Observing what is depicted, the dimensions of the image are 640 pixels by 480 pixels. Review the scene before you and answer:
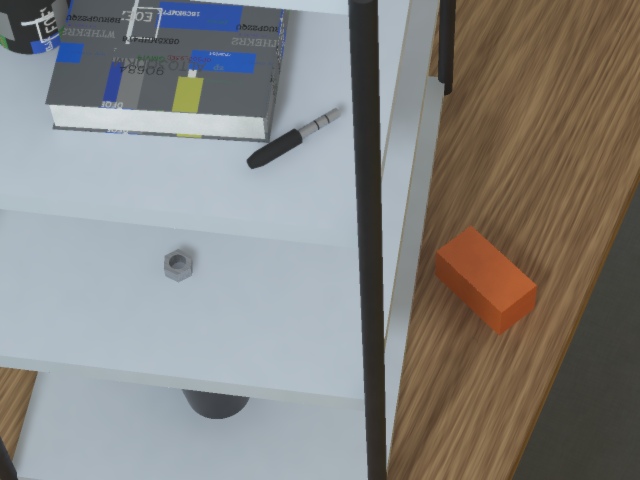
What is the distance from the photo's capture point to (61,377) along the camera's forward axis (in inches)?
54.02

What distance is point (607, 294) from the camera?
2.38 metres

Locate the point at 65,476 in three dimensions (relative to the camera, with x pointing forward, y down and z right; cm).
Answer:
(132.2, 19.0, -20.5)

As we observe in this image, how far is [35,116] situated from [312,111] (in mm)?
169

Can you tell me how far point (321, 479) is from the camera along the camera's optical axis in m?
1.31

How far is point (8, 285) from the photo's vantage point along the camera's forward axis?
1180 millimetres

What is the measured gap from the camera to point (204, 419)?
4.412 feet

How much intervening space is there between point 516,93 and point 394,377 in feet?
1.09

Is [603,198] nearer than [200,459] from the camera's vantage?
No

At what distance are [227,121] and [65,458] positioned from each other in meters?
0.46

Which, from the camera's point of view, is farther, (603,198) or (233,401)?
(603,198)

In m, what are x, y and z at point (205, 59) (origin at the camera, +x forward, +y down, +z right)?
(0.989, -0.109, -0.069)

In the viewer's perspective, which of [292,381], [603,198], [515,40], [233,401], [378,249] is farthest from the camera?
[515,40]

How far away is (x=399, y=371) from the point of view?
1362 mm

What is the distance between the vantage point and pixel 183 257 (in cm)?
117.7

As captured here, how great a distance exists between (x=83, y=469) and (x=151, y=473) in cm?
5.5

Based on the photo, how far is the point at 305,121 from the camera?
0.99 metres

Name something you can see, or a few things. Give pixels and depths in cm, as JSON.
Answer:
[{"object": "plug", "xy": [290, 140], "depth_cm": 97.3}]
